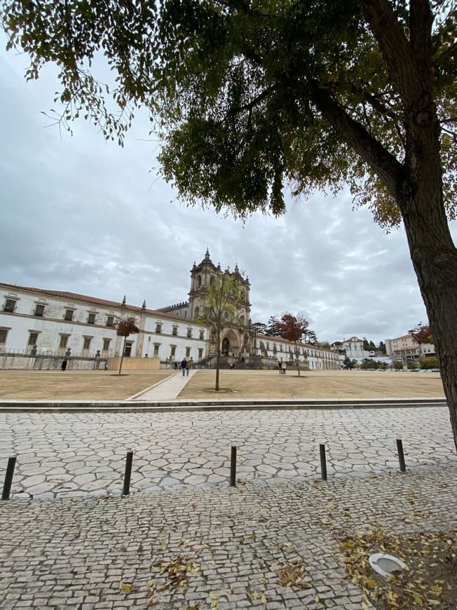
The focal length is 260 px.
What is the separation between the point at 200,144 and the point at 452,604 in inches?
270

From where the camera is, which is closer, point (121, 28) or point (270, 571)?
point (270, 571)

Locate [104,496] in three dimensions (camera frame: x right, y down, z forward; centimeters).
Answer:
(-173, 268, 368)

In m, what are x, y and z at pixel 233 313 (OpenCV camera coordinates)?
(0.27, 0.48, 15.62)

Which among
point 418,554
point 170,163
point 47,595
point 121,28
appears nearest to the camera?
point 47,595

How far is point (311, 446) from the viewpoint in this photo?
19.6 ft

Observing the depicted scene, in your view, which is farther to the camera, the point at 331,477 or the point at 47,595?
the point at 331,477

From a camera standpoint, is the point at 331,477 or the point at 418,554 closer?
the point at 418,554

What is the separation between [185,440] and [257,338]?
63473 millimetres

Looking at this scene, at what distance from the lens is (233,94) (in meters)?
5.45

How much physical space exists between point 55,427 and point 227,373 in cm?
2527

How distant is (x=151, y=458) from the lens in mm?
5184

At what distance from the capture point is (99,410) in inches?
372

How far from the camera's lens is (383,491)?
12.9 ft

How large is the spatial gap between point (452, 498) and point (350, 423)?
4.95 m

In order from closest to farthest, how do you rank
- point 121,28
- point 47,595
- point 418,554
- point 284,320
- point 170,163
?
point 47,595 → point 418,554 → point 121,28 → point 170,163 → point 284,320

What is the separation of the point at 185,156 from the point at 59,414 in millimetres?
9003

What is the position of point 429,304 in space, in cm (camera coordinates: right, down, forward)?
(204, 0, 267)

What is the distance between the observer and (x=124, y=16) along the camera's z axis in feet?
12.1

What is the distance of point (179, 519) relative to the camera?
317 centimetres

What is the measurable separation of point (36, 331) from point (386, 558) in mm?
43910

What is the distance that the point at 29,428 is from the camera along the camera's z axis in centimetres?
710

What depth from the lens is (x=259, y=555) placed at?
101 inches
